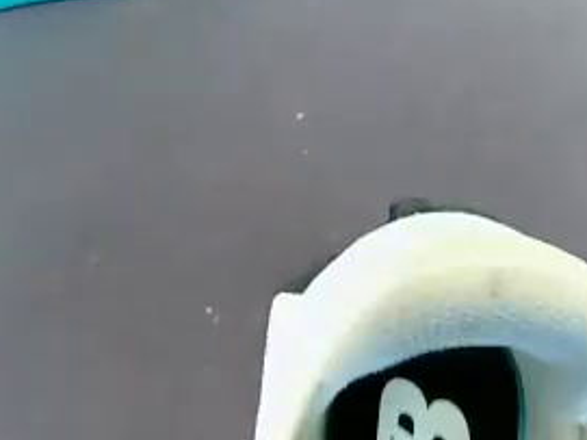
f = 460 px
Q1. What's the depth to pixel column 191, row 167? (Unit: m) A rough figure will do. Digits only.
A1. 0.18

Q2. Judging from the image, how far is pixel column 165, row 397 from pixel column 191, row 167? (Unit: m) A rough figure will do. Digits only.
A2. 0.09

Q3. Q: distance between pixel column 397, row 44 and the black insole located at column 421, row 434? (Unit: m) A rough figure will do. Digits only.
A3. 0.16

Q4. Give me the direct distance from pixel column 161, row 159 to pixel column 308, row 31. (Unit: m) A rough figure will do. Digits only.
A4. 0.08

